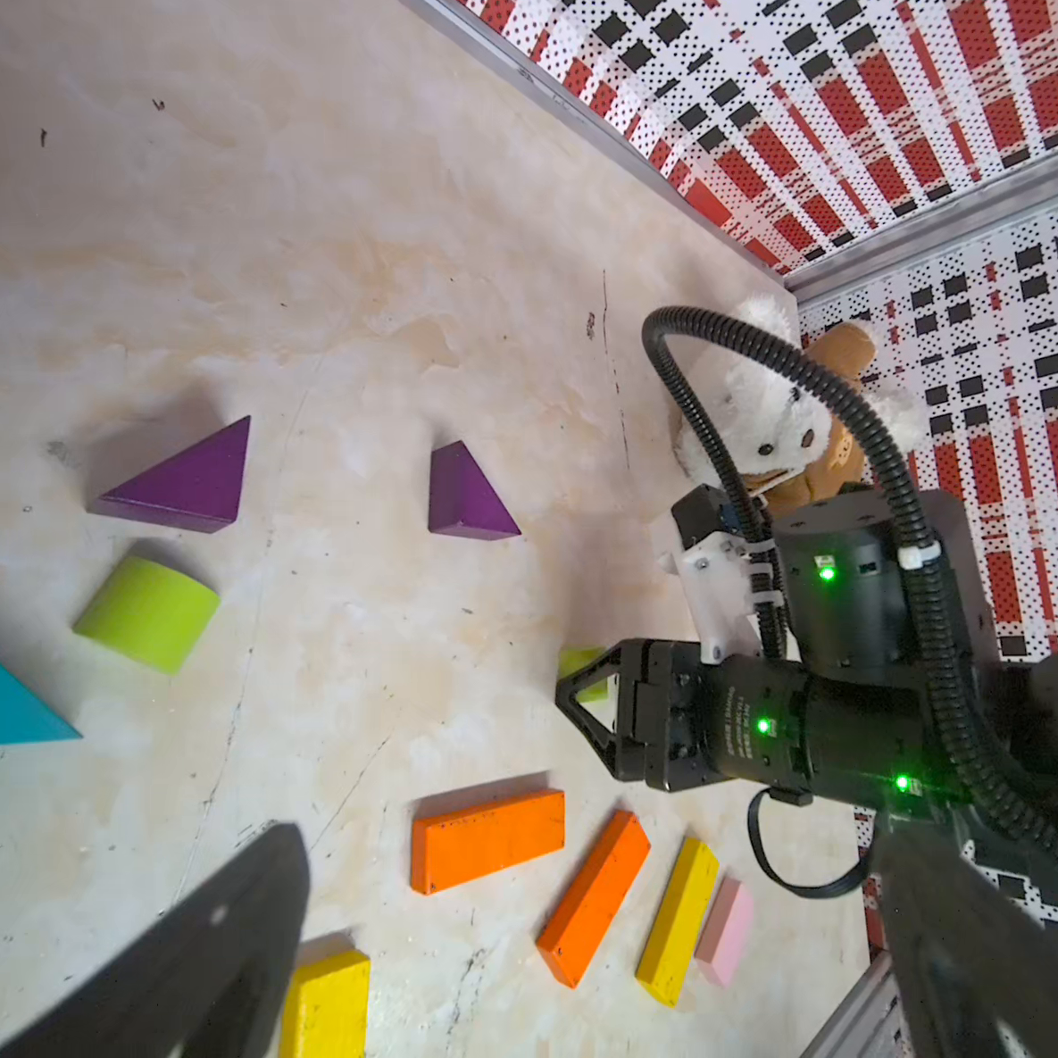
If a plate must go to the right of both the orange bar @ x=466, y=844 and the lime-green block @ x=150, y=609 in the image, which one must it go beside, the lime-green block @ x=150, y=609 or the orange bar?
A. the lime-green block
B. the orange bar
B
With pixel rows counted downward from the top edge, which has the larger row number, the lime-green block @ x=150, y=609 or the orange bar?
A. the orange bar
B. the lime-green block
A
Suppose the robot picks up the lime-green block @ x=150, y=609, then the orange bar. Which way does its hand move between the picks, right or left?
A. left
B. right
B
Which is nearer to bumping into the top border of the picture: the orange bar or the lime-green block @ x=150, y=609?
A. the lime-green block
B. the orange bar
A
